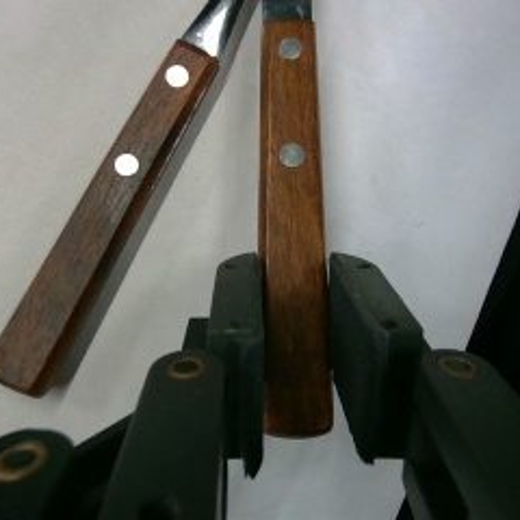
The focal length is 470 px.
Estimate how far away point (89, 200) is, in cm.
12.0
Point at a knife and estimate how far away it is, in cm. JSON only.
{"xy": [81, 271], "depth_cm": 11.8}
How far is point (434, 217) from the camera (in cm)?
12.7
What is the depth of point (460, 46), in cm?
13.3
